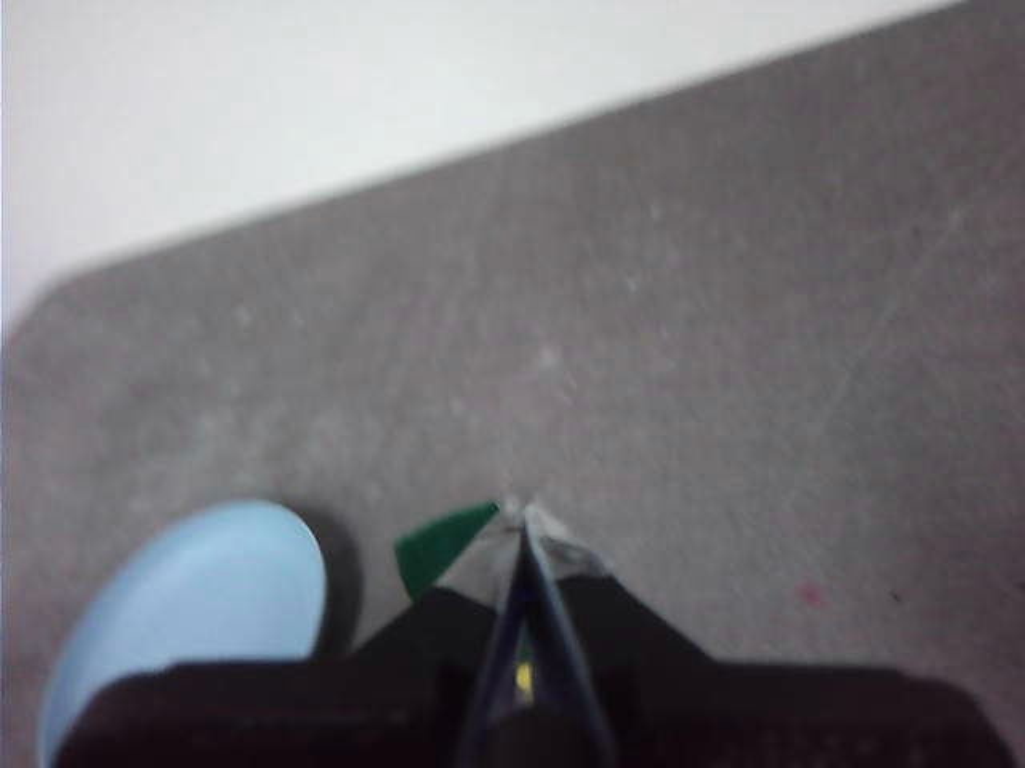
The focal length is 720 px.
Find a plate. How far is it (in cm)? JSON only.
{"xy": [209, 599], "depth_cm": 49.2}
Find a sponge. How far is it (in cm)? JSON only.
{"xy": [442, 549], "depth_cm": 42.9}
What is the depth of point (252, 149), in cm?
80.4
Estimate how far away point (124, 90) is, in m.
0.77
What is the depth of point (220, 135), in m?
0.80
